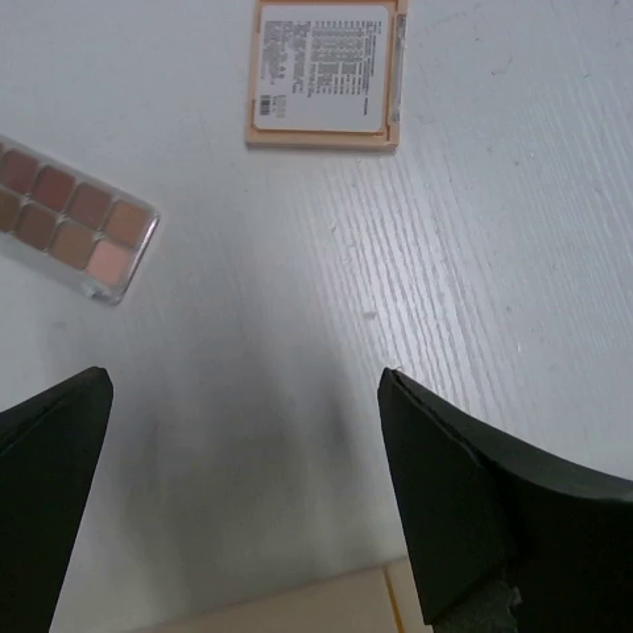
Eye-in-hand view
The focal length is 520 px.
If someone said the camera shows the long brown-pink palette on the gripper's right, would you agree or disagree?
Disagree

Someone directly in front of the camera, looking back at it, wants to face the long brown-pink palette. Should they turn right or left?
Right

